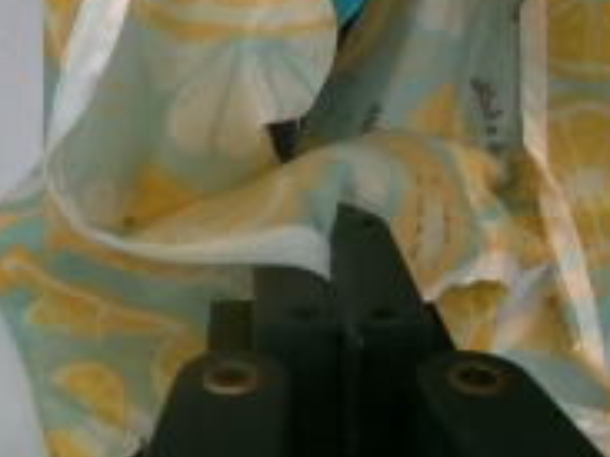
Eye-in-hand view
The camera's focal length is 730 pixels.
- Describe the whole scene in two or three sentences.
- A black gripper reaches up from the bottom of the view and meets a fold of thin fabric. The fabric is pale blue-green with yellow and orange citrus slices, some dark lettering and whitish trim. It fills most of the view, with pale areas showing at the left edge.
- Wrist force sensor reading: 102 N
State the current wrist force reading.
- 102 N
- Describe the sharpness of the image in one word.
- Blurry
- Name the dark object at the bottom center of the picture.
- The robot's gripper
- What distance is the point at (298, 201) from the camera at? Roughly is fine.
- 0.11m
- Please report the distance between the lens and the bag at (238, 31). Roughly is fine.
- 0.11m
